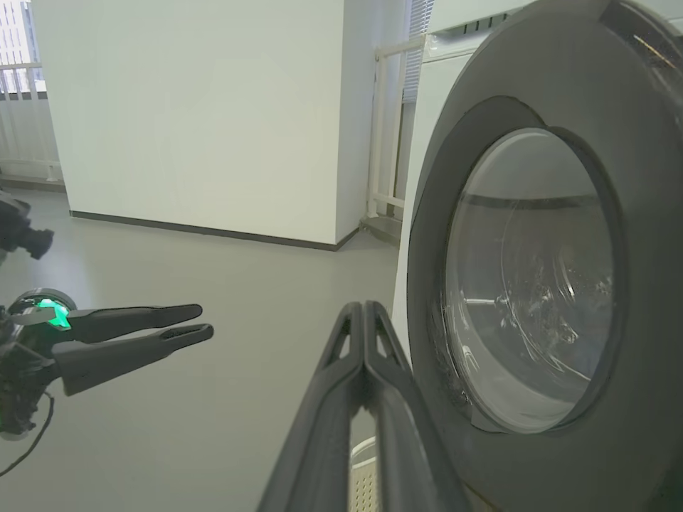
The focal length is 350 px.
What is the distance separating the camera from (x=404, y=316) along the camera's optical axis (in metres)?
0.625

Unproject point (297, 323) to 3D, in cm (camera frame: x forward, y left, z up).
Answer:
(107.5, 13.6, -20.5)

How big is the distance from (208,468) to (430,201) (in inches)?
23.13

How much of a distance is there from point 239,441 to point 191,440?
0.090 meters

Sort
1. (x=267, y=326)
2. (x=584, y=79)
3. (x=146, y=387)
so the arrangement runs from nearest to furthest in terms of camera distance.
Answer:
1. (x=584, y=79)
2. (x=146, y=387)
3. (x=267, y=326)

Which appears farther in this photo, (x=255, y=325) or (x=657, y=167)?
(x=255, y=325)

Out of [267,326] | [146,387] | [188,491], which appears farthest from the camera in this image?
[267,326]

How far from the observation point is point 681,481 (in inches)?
5.89

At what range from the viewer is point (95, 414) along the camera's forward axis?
27.65 inches

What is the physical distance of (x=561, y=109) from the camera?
8.93 inches

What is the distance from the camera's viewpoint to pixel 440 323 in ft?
1.642

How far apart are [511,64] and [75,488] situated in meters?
0.827

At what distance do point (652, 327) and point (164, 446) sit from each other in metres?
0.751

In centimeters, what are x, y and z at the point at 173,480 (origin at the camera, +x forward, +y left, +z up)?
(58.6, 28.1, -37.7)

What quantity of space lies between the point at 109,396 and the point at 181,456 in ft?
0.823

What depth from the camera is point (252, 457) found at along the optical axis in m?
0.639

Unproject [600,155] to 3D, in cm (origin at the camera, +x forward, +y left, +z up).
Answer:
(19.7, -15.1, 5.9)

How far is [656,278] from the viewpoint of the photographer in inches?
6.44

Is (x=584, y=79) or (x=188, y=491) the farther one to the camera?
(x=188, y=491)

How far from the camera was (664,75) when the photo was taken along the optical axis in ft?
0.504

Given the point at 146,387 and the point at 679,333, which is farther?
the point at 146,387

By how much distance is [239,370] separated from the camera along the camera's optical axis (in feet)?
2.831

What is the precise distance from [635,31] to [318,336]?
36.97 inches
